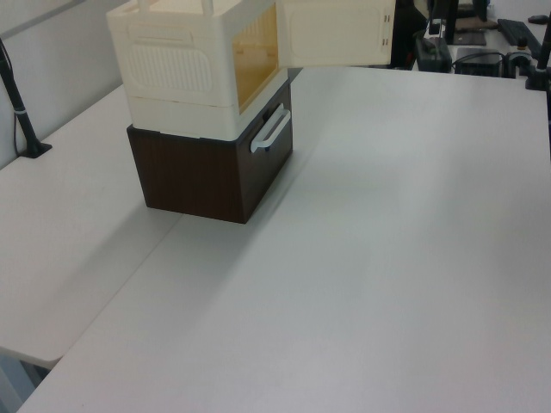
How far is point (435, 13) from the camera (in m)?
1.092
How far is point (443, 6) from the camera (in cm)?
107.1
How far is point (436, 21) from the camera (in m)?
1.132
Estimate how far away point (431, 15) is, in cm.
111.9
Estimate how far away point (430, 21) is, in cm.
113.3
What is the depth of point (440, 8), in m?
1.076
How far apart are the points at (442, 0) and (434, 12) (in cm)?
3.7
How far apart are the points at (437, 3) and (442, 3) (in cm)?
0.8
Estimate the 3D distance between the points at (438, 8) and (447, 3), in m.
0.021
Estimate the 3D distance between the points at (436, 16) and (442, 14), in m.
0.011
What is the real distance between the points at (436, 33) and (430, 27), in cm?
1.8
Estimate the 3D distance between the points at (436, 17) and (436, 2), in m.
0.058
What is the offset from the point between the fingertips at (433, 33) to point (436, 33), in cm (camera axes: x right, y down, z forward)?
0.3, 0.3, -0.8
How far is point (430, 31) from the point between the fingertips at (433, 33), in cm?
1.3
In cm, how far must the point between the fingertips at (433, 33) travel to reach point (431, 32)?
1.6
